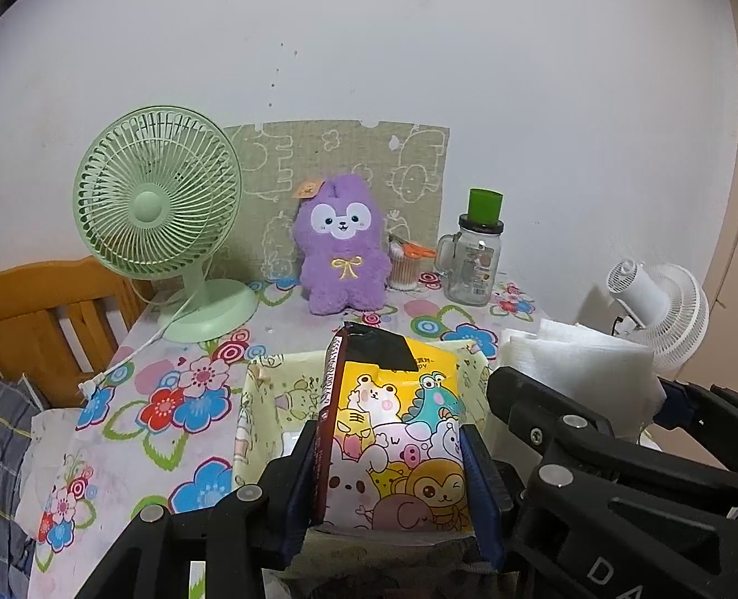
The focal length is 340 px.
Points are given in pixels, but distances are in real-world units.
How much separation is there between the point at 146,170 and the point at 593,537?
16.45 inches

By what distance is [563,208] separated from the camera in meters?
0.63

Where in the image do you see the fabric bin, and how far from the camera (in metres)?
[258, 398], 0.240 metres

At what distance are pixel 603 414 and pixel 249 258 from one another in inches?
23.36

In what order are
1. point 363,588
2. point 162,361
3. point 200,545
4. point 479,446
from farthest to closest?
point 162,361 > point 363,588 > point 479,446 > point 200,545

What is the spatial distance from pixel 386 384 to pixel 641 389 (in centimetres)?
9.6

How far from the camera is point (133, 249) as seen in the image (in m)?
0.32

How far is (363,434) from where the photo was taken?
94 millimetres

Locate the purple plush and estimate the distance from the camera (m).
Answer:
[343,255], 0.487 m

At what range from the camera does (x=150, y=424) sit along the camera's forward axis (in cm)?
30.4

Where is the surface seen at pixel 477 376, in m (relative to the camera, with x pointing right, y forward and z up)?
(0.091, 0.268, -0.063)

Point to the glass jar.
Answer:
[475, 266]

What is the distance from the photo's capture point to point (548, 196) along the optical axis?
0.61 meters

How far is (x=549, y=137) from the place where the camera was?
553mm

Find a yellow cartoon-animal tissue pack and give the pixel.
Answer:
(395, 442)

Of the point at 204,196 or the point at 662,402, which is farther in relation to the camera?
the point at 204,196

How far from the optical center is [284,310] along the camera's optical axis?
51.7cm

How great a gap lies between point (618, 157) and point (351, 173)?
612 millimetres

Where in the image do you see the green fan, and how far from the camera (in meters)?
(158, 205), 0.307 meters

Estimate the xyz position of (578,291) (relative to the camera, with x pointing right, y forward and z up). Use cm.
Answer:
(52.9, 74.4, 3.5)

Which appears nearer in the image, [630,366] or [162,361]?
[630,366]

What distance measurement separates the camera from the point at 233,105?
0.46 m
